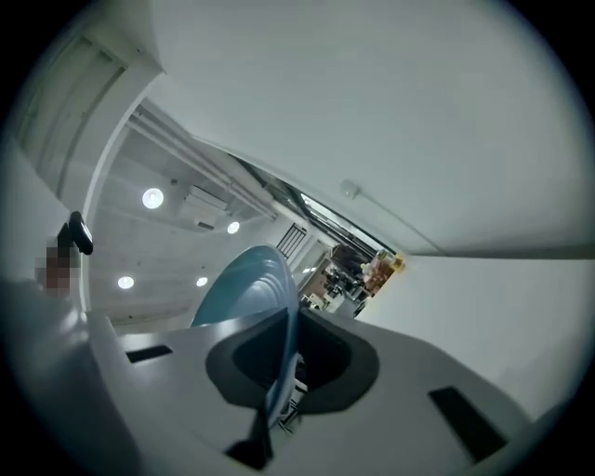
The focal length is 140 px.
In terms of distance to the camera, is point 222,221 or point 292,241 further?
point 292,241

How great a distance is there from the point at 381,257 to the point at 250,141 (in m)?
1.207

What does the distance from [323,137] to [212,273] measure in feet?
22.661

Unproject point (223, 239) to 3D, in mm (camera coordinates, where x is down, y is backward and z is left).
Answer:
(16, -5323, 3160)

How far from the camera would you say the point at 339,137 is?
396mm

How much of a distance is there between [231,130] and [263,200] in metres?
4.365

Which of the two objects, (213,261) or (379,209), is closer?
(379,209)

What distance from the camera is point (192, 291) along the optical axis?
16.694 feet

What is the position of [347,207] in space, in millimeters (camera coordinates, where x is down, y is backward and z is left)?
(-212, -907, -317)

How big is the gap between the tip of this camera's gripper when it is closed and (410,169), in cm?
45.9

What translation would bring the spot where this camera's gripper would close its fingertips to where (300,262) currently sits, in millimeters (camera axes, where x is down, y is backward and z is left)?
(936, -5659, -23)

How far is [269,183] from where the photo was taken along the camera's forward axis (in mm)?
4313

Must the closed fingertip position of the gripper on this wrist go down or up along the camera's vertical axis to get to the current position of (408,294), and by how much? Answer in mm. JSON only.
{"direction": "down", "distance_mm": 191}

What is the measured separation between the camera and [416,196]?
1.251 feet

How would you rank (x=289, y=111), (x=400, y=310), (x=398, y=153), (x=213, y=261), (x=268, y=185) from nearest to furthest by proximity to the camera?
(x=398, y=153)
(x=289, y=111)
(x=400, y=310)
(x=268, y=185)
(x=213, y=261)

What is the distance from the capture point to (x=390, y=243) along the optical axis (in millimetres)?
831

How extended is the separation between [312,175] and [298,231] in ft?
16.403

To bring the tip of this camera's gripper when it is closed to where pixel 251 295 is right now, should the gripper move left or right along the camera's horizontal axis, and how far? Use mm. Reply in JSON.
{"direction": "left", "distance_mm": 54}

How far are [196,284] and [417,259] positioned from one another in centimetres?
715.1

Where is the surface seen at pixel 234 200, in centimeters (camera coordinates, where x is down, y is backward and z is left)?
(-143.1, -478.5, 242.6)

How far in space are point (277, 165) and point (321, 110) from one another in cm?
77.1

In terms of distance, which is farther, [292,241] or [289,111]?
[292,241]

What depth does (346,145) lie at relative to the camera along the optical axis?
41.3 cm

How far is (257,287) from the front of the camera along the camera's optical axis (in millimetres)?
161

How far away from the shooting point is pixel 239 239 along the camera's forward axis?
5974mm

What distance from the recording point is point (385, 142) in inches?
11.80

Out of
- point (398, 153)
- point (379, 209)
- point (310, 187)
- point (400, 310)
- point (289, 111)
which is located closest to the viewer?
point (398, 153)
